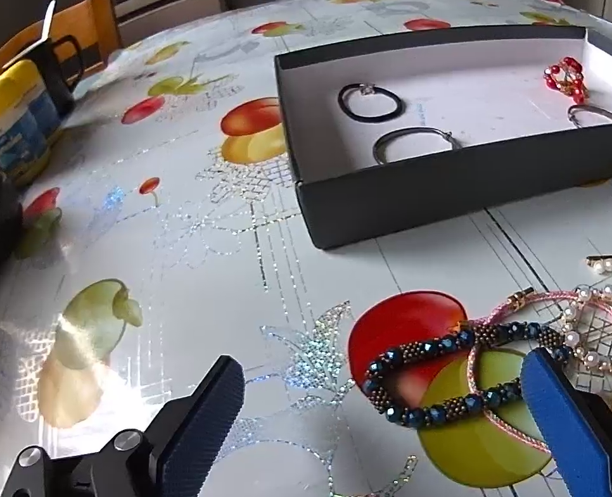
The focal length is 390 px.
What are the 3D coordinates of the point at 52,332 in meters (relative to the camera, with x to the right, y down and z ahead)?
(-0.147, 0.045, 0.185)

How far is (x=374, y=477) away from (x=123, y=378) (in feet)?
0.379

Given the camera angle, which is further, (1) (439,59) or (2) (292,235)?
(1) (439,59)

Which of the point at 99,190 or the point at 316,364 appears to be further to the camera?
the point at 99,190

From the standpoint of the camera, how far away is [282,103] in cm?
20.6

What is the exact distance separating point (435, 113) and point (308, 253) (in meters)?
0.138

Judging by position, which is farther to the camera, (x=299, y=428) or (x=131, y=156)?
(x=131, y=156)

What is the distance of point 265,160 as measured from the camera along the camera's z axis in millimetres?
244

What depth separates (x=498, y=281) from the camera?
0.149 meters

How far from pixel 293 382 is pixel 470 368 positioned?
2.56 inches

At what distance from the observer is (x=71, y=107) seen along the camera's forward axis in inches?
17.87

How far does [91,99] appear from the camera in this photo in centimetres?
45.1

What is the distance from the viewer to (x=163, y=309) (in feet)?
0.587

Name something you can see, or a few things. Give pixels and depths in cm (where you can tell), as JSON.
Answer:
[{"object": "black hair tie", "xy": [372, 100]}, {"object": "fruit-print tablecloth", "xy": [232, 266], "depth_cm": 18.8}, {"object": "dark shallow box", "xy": [511, 190], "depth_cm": 17.0}, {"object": "red bead bracelet", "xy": [566, 80]}]

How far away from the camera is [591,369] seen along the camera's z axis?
11.1 centimetres

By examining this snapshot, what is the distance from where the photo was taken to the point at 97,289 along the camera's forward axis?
7.83 inches

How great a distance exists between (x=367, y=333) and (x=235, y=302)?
61 mm

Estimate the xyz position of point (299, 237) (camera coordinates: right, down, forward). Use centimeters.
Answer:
(-0.3, -0.5, 19.1)
